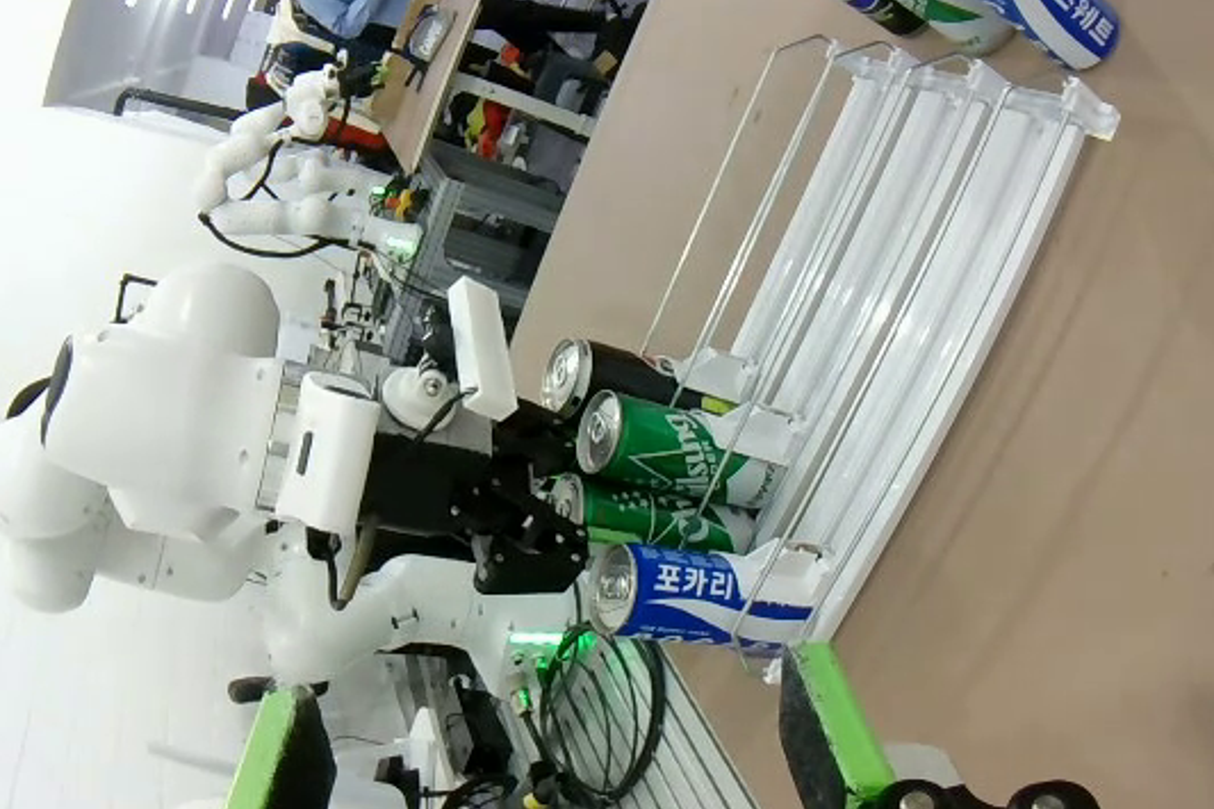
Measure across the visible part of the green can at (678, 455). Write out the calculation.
Physical size ≈ 4.9 cm
Edge pixels: (670, 491), (689, 414)
Apparent size = √((689 - 670)² + (491 - 414)²) = 79 px
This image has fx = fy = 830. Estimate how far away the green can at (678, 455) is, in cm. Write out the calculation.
Depth = focal length × physical size / apparent size = 830 × 4.9 / 79 = 51.5 cm
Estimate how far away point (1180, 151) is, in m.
0.325
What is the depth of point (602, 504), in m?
0.498
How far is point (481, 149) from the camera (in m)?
3.874
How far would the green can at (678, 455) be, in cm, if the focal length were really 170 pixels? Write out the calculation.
Depth = focal length × physical size / apparent size = 170 × 4.9 / 79 = 10.5 cm
